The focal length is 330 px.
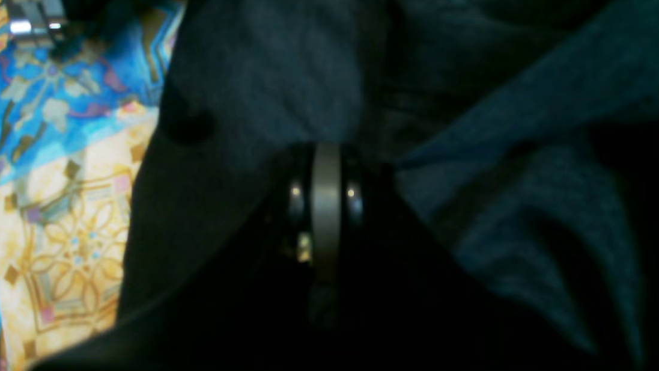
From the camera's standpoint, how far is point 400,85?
0.12 metres

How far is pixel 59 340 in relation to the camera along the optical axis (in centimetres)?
13.2

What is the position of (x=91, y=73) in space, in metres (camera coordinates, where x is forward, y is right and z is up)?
(0.148, -0.108, 0.051)

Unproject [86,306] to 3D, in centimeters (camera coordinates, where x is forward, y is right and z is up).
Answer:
(13.3, -9.9, -4.9)

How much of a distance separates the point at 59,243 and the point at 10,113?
0.223 feet

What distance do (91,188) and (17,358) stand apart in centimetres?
7.6

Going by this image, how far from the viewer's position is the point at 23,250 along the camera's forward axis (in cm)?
14.0

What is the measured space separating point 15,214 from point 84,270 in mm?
43

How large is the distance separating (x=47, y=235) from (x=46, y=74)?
7.4 cm

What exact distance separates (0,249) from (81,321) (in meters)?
0.05

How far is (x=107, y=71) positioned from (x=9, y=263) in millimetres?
93

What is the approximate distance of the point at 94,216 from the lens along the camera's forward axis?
13.9 centimetres

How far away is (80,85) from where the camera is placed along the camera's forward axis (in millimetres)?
148

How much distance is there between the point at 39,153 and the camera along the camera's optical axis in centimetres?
14.6

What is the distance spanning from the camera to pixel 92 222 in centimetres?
13.9

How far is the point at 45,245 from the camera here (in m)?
0.14

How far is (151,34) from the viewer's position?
148mm

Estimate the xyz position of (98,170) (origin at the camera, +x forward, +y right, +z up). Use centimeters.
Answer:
(14.2, -9.9, 0.7)
